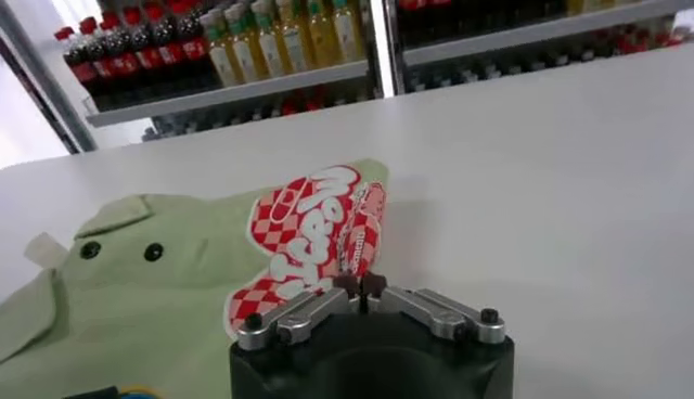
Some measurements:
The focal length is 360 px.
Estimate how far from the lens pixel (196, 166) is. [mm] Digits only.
452
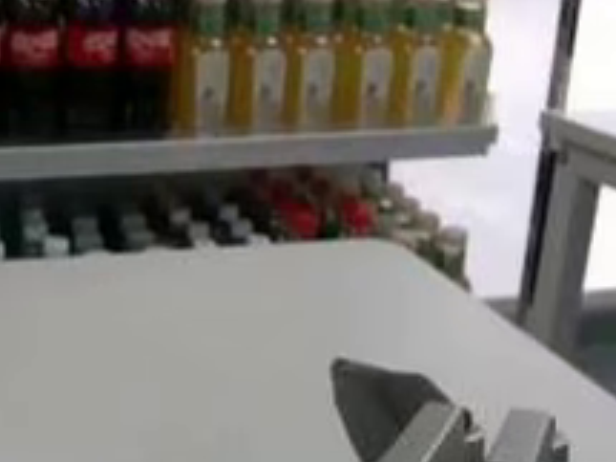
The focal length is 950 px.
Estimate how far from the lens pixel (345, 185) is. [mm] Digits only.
1471
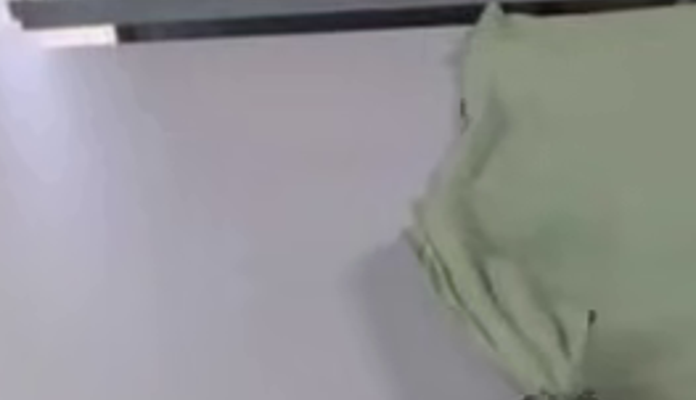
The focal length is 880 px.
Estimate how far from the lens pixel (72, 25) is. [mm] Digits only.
1211
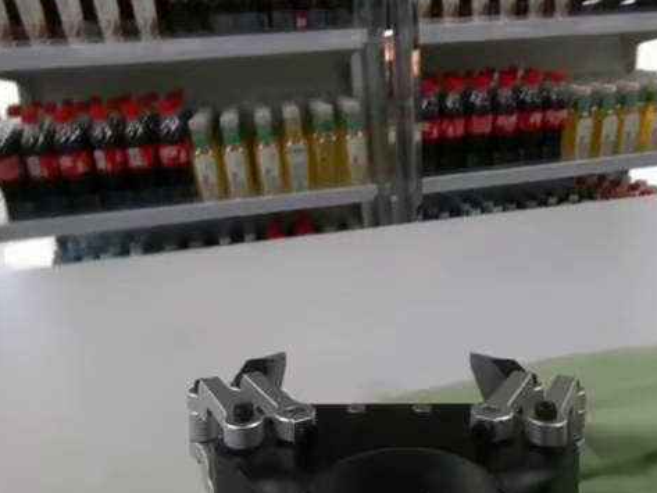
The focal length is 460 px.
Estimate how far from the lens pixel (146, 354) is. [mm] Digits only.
382
